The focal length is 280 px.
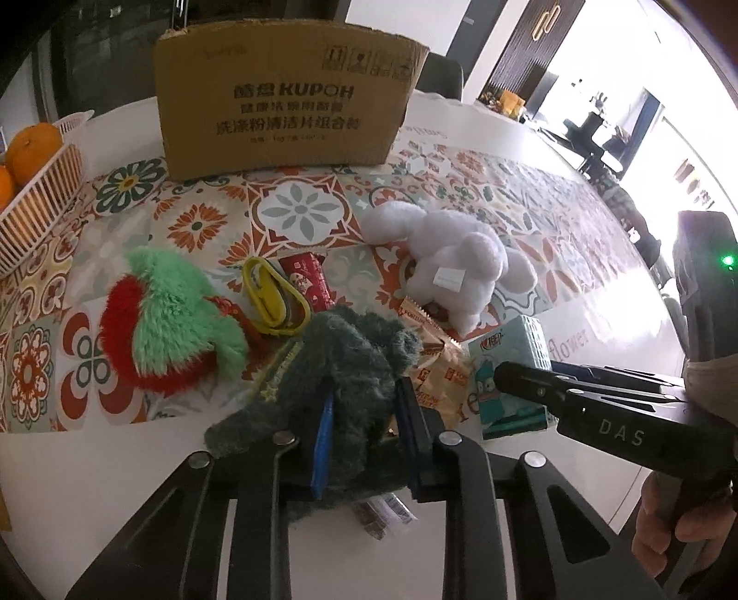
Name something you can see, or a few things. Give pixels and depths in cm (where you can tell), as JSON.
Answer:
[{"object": "yellow clip", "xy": [272, 296], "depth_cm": 16.1}, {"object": "white basket", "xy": [42, 203]}, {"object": "red snack packet", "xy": [309, 282], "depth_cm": 17.7}, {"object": "open cardboard box", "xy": [282, 102], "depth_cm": 18.1}, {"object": "white plush rabbit", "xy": [457, 259], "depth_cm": 17.4}, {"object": "dark green plush toy", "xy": [355, 365], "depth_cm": 11.4}]

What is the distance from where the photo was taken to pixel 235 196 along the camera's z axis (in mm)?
221

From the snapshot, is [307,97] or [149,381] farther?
[307,97]

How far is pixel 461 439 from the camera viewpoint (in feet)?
0.25

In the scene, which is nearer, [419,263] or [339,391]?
[339,391]

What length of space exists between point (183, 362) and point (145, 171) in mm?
262

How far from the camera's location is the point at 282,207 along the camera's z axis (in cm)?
22.6

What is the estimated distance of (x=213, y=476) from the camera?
62mm

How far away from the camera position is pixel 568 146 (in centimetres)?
238.4

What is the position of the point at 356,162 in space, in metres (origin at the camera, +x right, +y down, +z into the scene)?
(-0.010, -0.161, 0.272)

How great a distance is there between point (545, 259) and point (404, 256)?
203 millimetres

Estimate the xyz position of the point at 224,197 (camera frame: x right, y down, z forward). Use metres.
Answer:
(-0.127, -0.104, 0.217)

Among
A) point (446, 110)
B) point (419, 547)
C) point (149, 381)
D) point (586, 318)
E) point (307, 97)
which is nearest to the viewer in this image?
point (149, 381)

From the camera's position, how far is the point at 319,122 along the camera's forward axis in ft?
0.70

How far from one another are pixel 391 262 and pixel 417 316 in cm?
6.9

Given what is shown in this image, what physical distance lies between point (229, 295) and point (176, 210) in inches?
4.38

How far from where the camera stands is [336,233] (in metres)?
0.23

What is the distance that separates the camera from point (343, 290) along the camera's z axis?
0.665 feet
